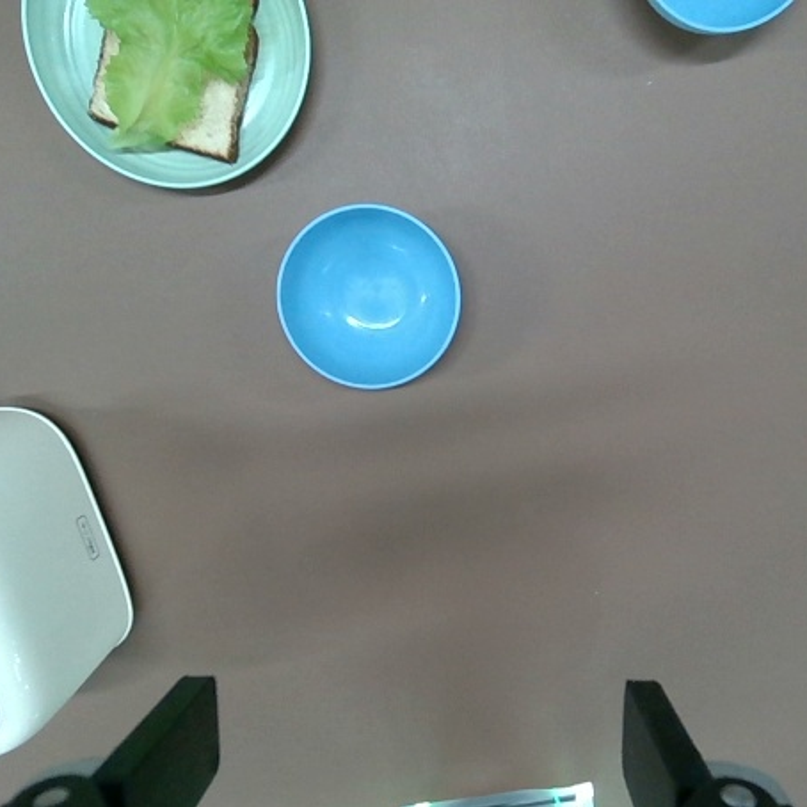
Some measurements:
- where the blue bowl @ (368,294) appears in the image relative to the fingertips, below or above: Above.
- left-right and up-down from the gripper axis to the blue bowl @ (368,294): Left: 6.9cm, then up: 14.0cm.
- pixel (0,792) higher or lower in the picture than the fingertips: Lower.
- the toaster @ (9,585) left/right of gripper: Left.
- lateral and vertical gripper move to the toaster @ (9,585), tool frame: Left: 30.4cm, then down: 6.8cm.
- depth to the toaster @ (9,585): 46.8cm.
